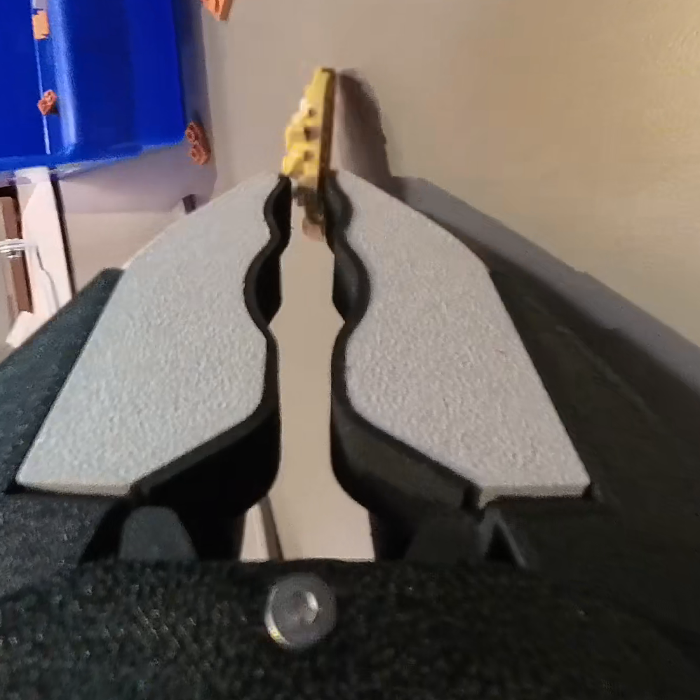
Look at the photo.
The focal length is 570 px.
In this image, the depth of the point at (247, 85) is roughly 177 millimeters.
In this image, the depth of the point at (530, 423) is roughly 75 millimeters.
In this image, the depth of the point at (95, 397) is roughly 73 millimeters.
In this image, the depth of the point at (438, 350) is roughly 83 millimeters.
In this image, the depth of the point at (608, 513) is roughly 68 millimeters.
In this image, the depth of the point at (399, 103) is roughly 128 millimeters.
